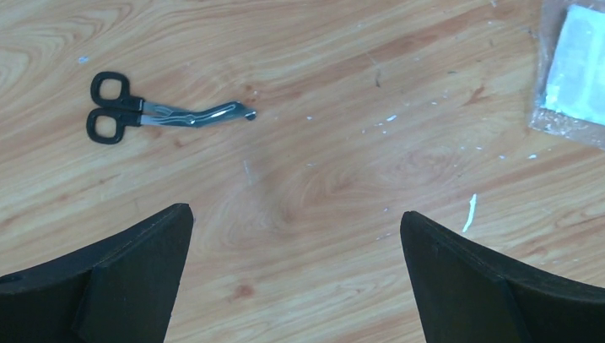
Report the depth value at the spot at 283,122. Roughly is fine.
Answer:
31cm.
What distance is the spot at 315,275 from the camera at? Roughly is fine.
Answer:
32cm.
Depth of the spot at 500,40 from the viewer? Roughly is fine.
Answer:
31cm.
